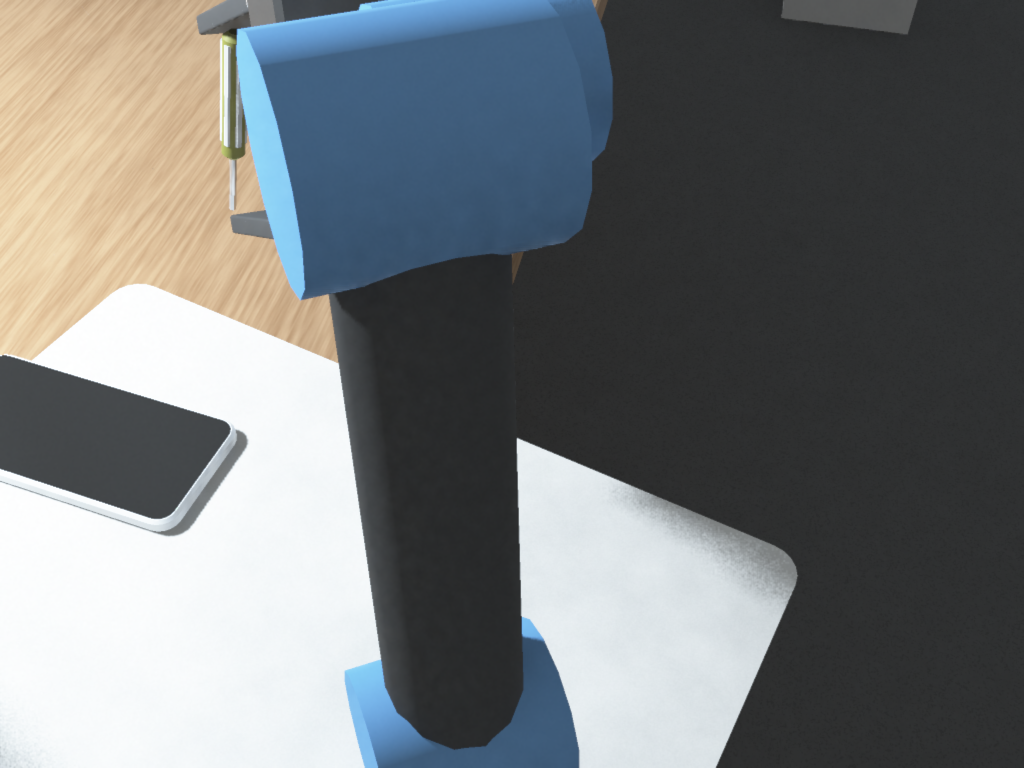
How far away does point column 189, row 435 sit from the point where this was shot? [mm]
583
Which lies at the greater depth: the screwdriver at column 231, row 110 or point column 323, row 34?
screwdriver at column 231, row 110
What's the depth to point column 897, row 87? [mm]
2098
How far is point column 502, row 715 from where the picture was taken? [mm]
341
